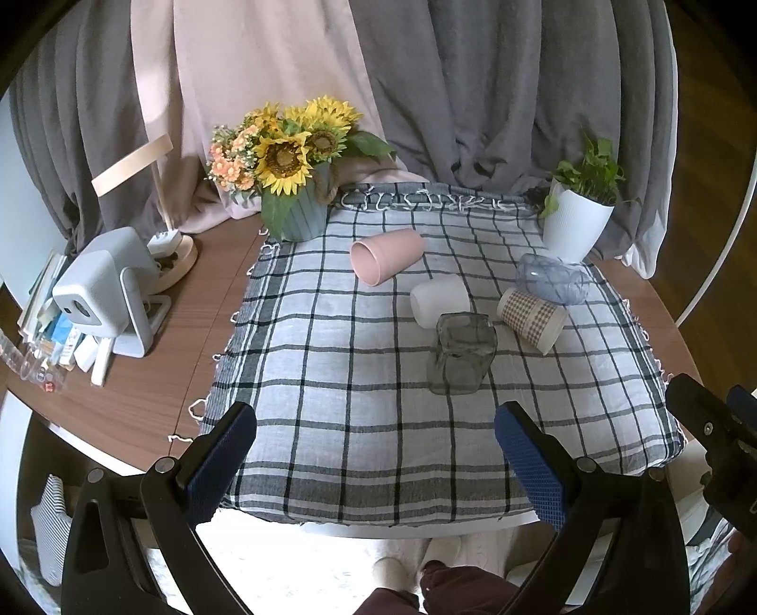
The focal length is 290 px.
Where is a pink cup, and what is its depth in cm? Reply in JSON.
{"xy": [385, 256], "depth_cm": 41.6}
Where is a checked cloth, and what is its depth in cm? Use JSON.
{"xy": [360, 425], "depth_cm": 31.5}
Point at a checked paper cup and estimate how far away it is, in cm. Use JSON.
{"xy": [532, 318], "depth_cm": 34.4}
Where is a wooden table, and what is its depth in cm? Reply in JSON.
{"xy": [142, 392], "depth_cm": 33.6}
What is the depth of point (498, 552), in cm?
73.0
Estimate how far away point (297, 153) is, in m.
0.35
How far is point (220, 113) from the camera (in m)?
0.41
